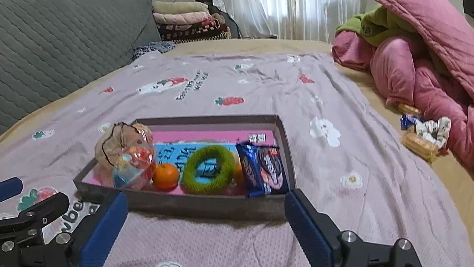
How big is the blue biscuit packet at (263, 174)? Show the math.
Real span ≈ 5.5 cm
Endpoints: (257, 145), (268, 194)
Apparent span = sqrt((268 - 257)^2 + (194 - 145)^2) = 50 px
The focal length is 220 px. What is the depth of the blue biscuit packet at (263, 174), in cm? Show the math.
Distance = focal length * real span / apparent span = 220 * 5.5 / 50 = 24.2 cm
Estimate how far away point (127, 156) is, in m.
0.26
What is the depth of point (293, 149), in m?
0.34
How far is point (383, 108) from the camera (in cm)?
45.2
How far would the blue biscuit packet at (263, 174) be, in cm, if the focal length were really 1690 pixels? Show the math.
Distance = focal length * real span / apparent span = 1690 * 5.5 / 50 = 185.9 cm
